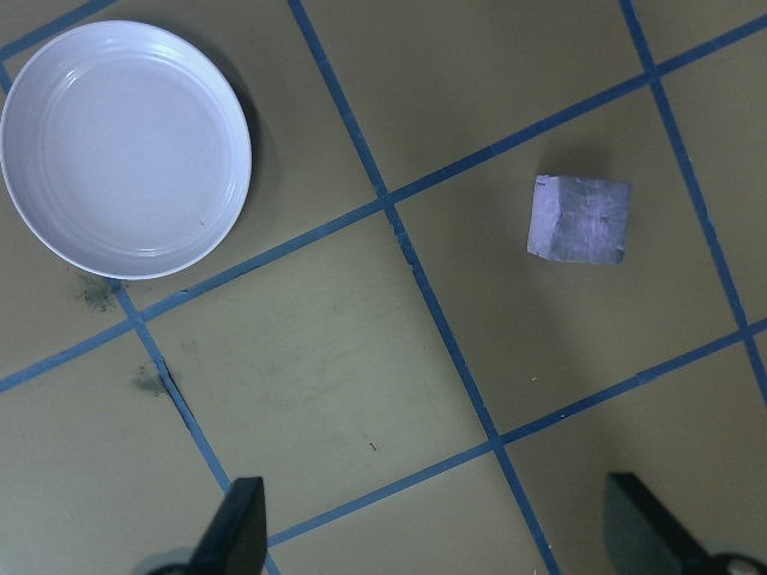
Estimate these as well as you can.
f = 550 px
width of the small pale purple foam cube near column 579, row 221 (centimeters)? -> ~7.4 cm
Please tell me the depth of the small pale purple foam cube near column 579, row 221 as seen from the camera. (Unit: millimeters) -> ~412 mm
